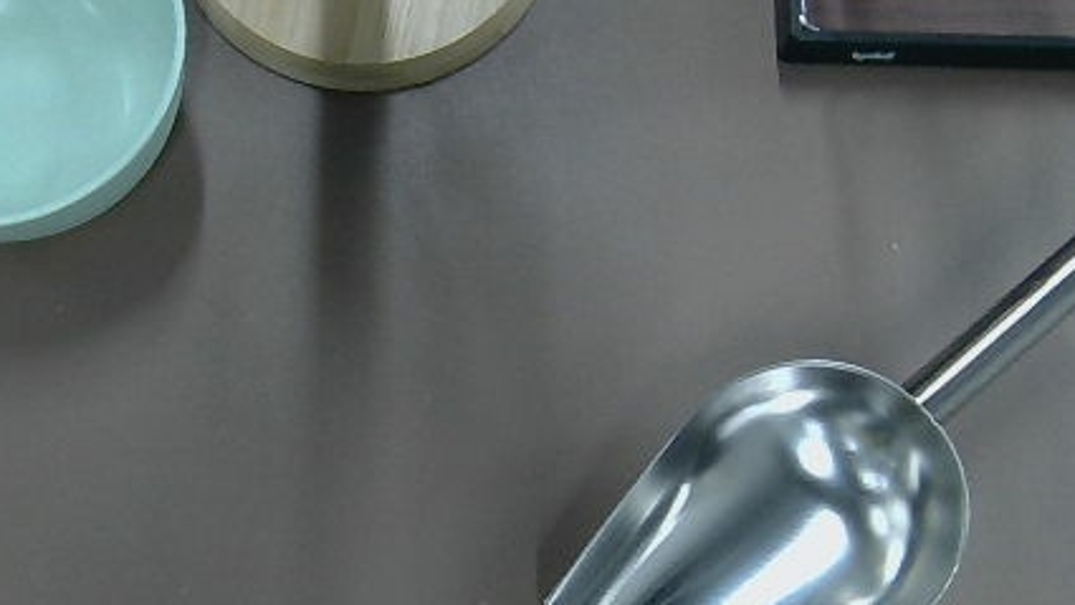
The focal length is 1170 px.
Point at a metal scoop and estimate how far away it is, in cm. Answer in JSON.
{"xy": [787, 535], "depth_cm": 39.4}
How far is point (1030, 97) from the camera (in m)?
0.45
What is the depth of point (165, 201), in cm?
44.4
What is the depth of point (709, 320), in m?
0.43
